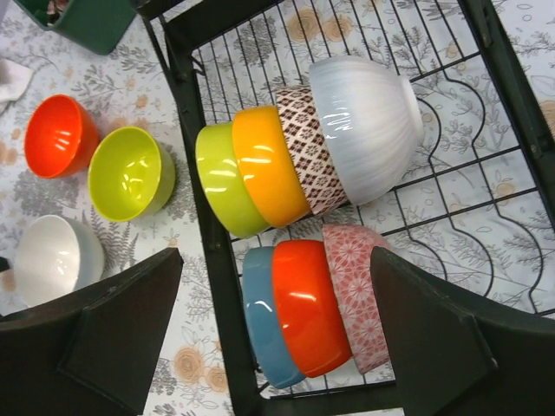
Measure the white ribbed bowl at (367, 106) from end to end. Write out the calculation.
Actual span ≈ 9.8 cm
Endpoints: (353, 56), (390, 188)
Apparent span = √((390 − 353)² + (188 − 56)²) = 137 px
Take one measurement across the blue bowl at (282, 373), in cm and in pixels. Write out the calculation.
Actual span ≈ 10.4 cm
Endpoints: (251, 250), (284, 386)
Apparent span = √((284 − 251)² + (386 − 250)²) = 140 px
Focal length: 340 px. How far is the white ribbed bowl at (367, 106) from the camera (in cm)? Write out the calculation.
Distance from the camera = focal length × actual span ÷ apparent span = 340 × 9.8 ÷ 137 = 24.3 cm
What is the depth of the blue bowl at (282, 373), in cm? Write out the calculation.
Distance from the camera = focal length × actual span ÷ apparent span = 340 × 10.4 ÷ 140 = 25.3 cm
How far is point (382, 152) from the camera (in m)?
0.229
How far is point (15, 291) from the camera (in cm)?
52.4
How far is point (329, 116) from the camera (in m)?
0.224
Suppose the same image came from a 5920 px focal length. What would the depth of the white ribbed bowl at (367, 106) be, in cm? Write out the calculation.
Distance from the camera = focal length × actual span ÷ apparent span = 5920 × 9.8 ÷ 137 = 423.5 cm
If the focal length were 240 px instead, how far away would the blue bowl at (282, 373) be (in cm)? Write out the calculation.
Distance from the camera = focal length × actual span ÷ apparent span = 240 × 10.4 ÷ 140 = 17.8 cm
